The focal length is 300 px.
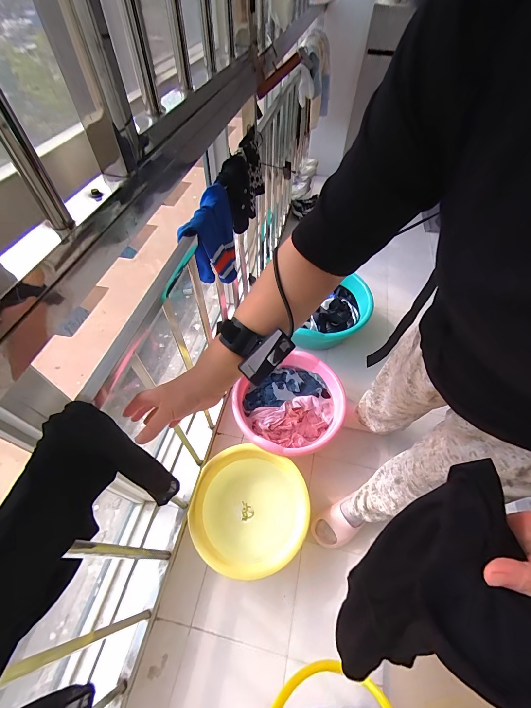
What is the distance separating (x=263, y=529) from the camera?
40.34 inches

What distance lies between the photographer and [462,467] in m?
0.266

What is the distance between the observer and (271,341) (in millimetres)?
350

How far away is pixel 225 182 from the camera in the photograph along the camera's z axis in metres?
0.761

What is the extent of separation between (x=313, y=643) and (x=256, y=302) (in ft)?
3.341

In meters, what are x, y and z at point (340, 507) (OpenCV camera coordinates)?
(0.260, 0.536, 1.032)

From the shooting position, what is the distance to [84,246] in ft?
1.044

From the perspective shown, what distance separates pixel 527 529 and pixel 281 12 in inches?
47.48

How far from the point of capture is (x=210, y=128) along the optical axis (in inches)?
22.41

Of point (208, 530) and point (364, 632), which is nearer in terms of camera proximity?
point (364, 632)

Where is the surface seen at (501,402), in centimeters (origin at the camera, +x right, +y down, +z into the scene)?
(30.0, 6.2, 37.7)

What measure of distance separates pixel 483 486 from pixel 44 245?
48.8 centimetres

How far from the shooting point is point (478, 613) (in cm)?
20.8

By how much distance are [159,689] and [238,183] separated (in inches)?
55.95

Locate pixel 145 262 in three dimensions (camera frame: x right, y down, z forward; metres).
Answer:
(-0.649, -0.492, 1.597)

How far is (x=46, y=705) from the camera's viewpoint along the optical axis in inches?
16.71

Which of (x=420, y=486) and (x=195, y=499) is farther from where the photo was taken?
(x=195, y=499)

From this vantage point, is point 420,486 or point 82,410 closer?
point 82,410

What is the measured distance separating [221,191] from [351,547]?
3.816ft

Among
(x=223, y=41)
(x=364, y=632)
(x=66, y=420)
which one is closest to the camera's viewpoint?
(x=66, y=420)

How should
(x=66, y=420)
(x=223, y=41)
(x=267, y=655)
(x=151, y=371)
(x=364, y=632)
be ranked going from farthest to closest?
(x=151, y=371) > (x=267, y=655) > (x=223, y=41) > (x=364, y=632) > (x=66, y=420)

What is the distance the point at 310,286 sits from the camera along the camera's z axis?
14.44 inches

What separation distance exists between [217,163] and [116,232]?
2.952ft
